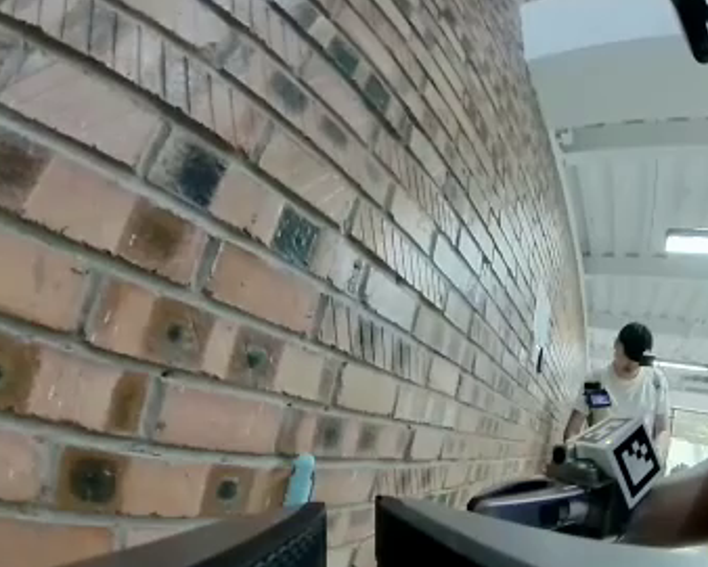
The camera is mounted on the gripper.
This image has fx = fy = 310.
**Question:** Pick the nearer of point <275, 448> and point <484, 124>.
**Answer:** Point <275, 448>

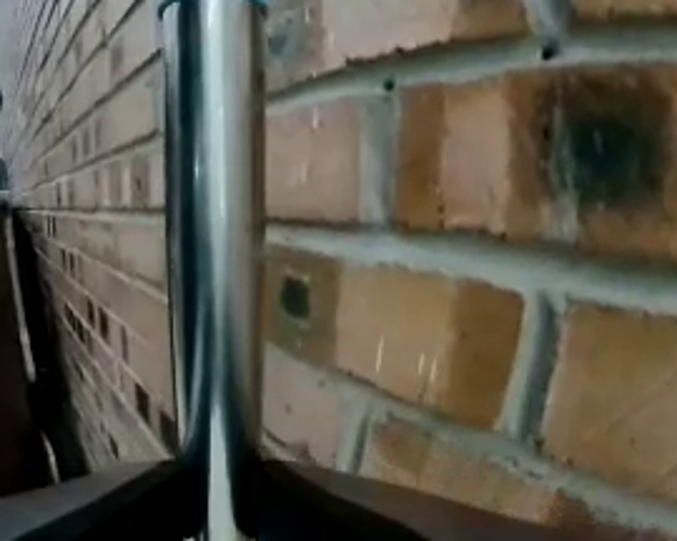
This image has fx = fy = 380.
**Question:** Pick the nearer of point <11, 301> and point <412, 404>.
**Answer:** Point <412, 404>

